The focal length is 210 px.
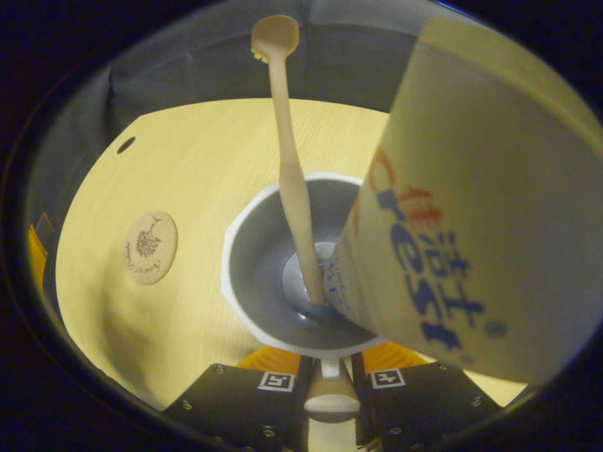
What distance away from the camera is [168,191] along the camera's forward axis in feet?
0.704

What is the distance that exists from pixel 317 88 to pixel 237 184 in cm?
26.6

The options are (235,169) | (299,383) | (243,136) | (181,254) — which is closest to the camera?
(299,383)

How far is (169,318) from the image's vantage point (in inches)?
5.94

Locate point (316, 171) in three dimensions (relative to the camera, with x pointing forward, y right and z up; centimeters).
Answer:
(21.5, 1.6, 6.9)

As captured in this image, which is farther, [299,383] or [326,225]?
[326,225]

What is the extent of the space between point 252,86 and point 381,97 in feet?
0.860

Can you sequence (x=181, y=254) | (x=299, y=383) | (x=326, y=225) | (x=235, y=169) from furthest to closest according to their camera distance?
1. (x=235, y=169)
2. (x=181, y=254)
3. (x=326, y=225)
4. (x=299, y=383)

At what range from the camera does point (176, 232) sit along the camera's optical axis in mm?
191

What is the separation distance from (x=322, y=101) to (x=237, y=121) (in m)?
0.168

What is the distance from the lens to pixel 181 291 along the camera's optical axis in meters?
0.164

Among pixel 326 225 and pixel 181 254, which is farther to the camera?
pixel 181 254

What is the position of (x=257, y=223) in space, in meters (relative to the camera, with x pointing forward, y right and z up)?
(0.092, -0.020, 0.002)

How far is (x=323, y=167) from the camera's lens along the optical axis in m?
0.216

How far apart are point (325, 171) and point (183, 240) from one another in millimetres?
175

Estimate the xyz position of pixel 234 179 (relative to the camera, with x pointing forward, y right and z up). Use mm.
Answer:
(215, -77, 59)

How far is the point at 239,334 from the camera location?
146mm

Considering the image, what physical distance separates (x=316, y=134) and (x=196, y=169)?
0.166 metres

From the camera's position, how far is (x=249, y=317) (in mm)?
63

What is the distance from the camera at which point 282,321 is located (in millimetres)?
91

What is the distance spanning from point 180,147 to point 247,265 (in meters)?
0.282

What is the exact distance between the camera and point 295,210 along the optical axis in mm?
84

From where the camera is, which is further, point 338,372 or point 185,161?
point 185,161
